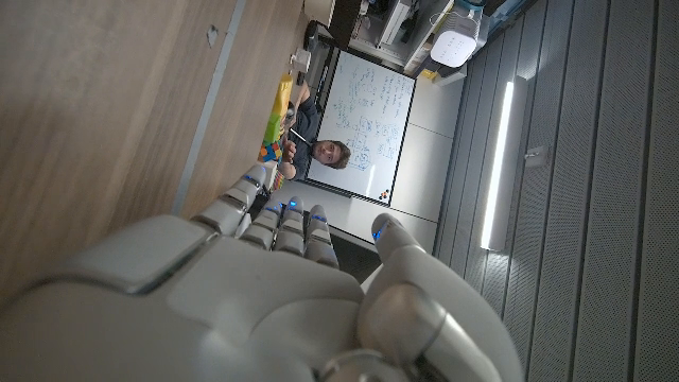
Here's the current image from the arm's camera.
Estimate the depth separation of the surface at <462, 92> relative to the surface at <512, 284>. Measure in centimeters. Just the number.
107
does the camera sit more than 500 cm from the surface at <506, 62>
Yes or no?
No.
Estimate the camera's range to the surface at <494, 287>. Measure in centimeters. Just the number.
163
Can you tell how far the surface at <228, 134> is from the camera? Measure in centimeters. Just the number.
31
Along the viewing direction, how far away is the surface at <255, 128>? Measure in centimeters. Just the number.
43
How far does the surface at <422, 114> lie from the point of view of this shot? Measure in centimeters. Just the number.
250
